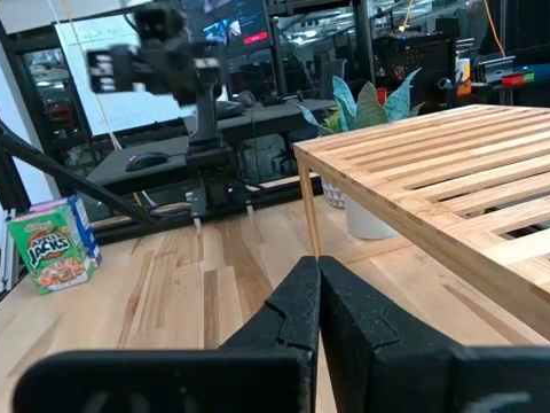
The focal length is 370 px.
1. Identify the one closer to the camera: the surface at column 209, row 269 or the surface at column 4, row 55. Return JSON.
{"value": "surface at column 209, row 269"}
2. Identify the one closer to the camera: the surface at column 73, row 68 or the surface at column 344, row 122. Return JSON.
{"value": "surface at column 344, row 122"}
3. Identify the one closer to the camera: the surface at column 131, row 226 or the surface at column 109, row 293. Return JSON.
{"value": "surface at column 109, row 293"}
